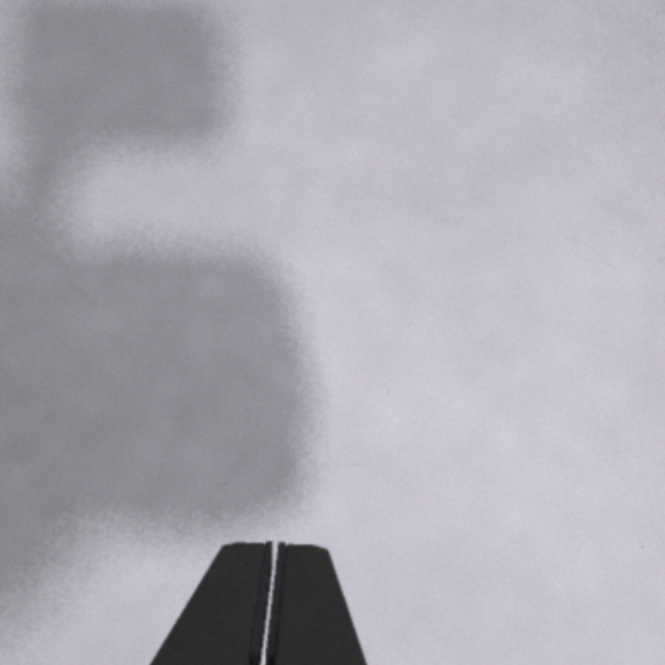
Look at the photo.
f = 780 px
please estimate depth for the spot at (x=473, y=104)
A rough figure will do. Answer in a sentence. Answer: The distance between the lens and the spot at (x=473, y=104) is 270 mm.
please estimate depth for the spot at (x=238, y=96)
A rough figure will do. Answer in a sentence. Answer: The distance between the lens and the spot at (x=238, y=96) is 282 mm.
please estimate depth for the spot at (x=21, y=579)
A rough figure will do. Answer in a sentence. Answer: The distance between the lens and the spot at (x=21, y=579) is 213 mm.
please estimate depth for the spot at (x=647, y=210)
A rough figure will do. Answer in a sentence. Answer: The distance between the lens and the spot at (x=647, y=210) is 246 mm.
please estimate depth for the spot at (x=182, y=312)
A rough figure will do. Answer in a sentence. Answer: The distance between the lens and the spot at (x=182, y=312) is 244 mm.
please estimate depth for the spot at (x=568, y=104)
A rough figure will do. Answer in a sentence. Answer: The distance between the lens and the spot at (x=568, y=104) is 267 mm.
